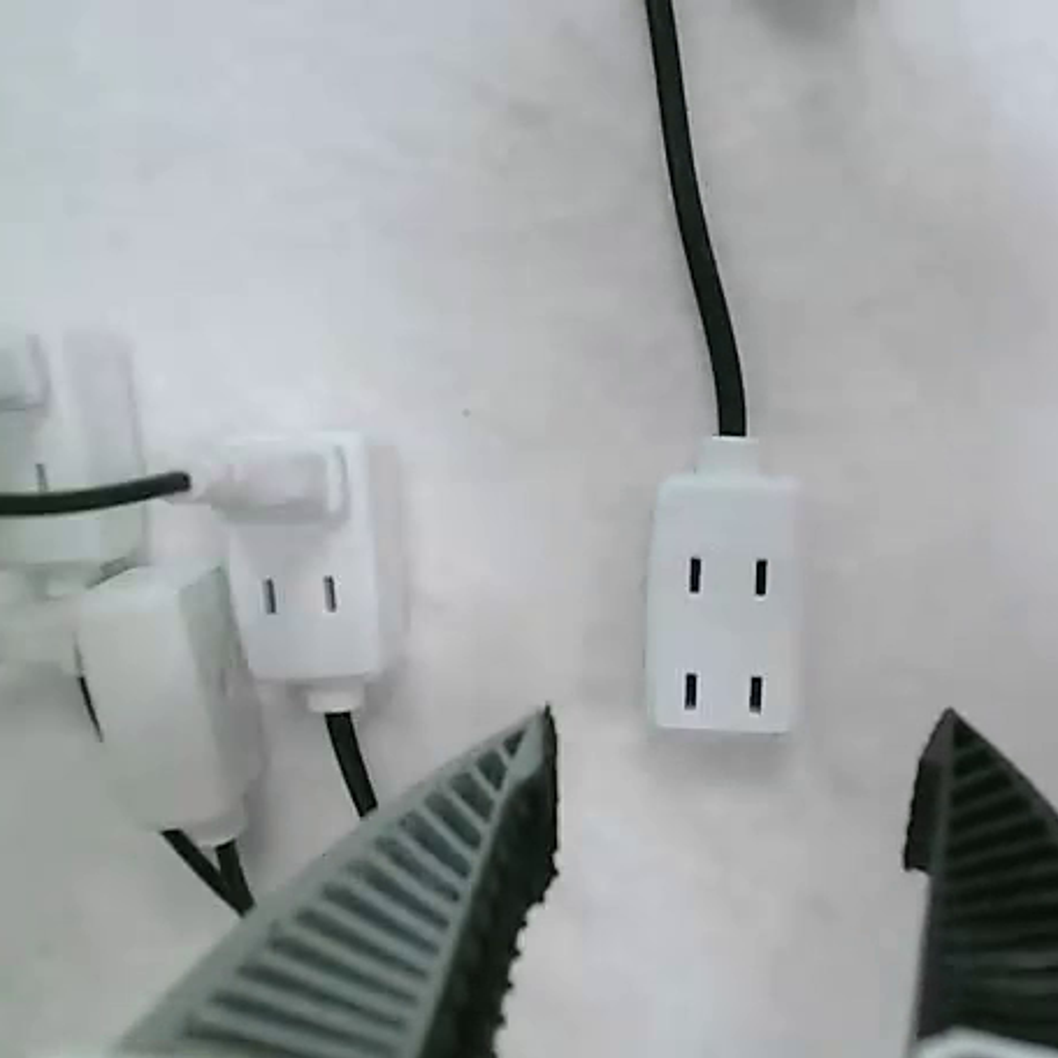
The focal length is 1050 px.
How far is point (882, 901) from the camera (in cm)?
20.6
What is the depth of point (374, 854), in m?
0.10
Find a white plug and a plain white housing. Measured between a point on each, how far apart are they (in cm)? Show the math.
White plug: pixel (725, 544), depth ≈ 18.7 cm
Plain white housing: pixel (168, 678), depth ≈ 18.4 cm
Offset across the image ≈ 10.0 cm
Depth offset = 18.7 − 18.4 = 0.3 cm
Distance = √(offset across the image² + depth offset²) = √(10.0² + 0.3²) = 10.0 cm
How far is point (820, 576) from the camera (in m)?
0.19
